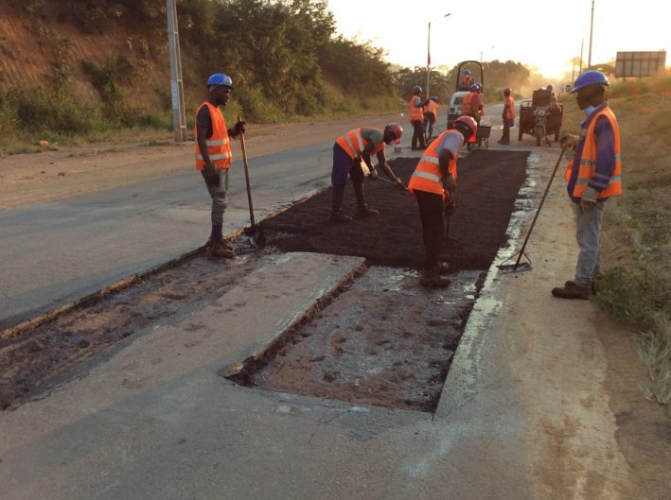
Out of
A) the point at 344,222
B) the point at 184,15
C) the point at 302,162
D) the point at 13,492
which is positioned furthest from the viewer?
the point at 184,15

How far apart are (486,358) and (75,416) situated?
2555 millimetres

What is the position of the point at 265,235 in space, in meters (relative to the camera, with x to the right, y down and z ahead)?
(-0.84, -0.17, 7.54)

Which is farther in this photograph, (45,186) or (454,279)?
(45,186)

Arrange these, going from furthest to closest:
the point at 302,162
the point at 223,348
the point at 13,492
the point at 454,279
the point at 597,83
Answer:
1. the point at 302,162
2. the point at 454,279
3. the point at 597,83
4. the point at 223,348
5. the point at 13,492

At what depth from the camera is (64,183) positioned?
38.2 feet

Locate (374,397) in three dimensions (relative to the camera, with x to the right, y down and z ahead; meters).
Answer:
(0.23, 0.87, 3.73)

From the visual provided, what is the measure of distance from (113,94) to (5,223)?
17036 millimetres

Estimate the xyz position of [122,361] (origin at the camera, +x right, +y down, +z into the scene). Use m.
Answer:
(-1.38, 0.72, 4.09)

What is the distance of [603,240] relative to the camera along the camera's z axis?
7535mm

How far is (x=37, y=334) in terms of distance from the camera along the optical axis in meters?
4.60

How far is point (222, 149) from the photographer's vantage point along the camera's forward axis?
21.5 feet

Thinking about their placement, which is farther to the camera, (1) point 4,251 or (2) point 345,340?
(1) point 4,251

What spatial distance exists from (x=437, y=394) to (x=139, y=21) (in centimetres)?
2768

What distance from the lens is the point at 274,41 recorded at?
34.2 m

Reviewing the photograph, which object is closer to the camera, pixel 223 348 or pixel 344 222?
pixel 223 348

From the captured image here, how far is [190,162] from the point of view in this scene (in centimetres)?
1509

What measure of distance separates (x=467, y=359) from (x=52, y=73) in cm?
2235

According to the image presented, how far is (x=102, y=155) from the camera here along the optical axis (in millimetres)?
16283

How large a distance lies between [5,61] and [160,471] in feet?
72.3

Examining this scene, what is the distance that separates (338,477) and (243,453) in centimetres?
50

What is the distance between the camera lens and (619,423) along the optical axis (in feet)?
11.1

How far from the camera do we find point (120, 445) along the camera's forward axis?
3123 millimetres
